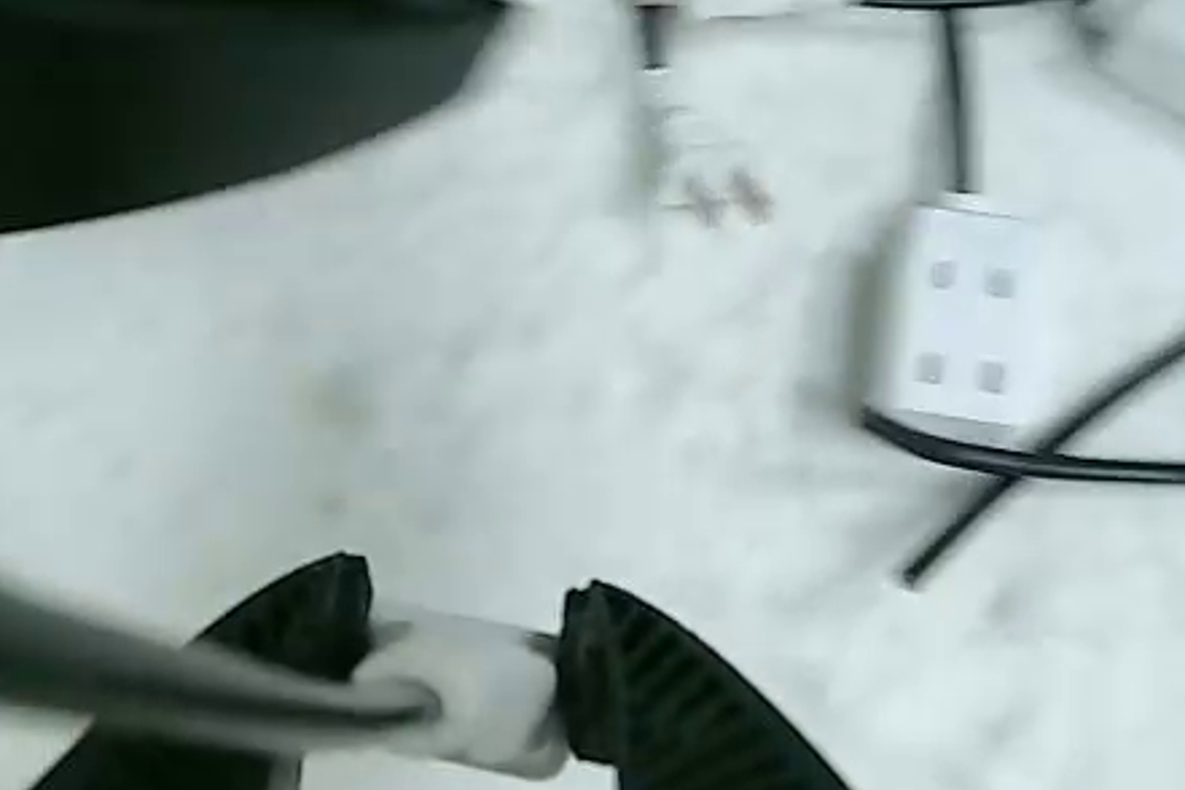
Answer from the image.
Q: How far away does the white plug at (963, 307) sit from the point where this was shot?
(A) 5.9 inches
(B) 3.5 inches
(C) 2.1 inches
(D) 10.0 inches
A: D
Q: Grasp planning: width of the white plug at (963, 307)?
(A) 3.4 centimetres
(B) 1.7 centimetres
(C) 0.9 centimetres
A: A
